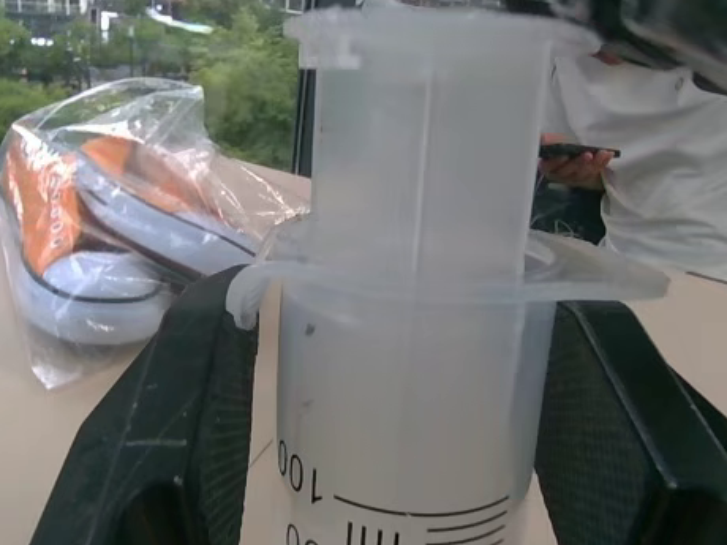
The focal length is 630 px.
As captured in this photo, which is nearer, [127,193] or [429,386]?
[429,386]

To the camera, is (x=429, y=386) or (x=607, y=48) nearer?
(x=429, y=386)

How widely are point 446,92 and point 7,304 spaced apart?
397mm

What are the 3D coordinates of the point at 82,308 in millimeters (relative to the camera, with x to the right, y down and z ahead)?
(-147, 19, 316)

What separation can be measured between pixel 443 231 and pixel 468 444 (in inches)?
1.07

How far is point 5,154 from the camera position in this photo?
37.4 cm

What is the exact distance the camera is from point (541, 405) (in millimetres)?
85

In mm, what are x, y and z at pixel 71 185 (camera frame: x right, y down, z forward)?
(-163, -49, 333)

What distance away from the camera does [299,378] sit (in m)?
0.083

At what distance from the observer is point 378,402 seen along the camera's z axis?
0.253 feet

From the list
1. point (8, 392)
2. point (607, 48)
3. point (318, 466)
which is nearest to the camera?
point (318, 466)

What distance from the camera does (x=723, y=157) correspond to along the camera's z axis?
92.6 cm

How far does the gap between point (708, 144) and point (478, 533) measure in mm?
998

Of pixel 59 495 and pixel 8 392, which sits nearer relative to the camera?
pixel 59 495

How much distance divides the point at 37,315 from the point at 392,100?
308mm

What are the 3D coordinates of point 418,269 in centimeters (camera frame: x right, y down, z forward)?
(0.6, 0.0, 7.6)

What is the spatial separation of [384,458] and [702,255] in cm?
98.8

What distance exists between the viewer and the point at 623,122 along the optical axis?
947 mm

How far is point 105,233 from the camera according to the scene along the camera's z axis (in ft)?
1.079

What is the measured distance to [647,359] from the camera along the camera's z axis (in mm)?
72

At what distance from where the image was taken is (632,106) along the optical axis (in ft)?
3.076

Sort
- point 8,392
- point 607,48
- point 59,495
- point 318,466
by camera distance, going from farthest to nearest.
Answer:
point 8,392 > point 607,48 > point 318,466 > point 59,495
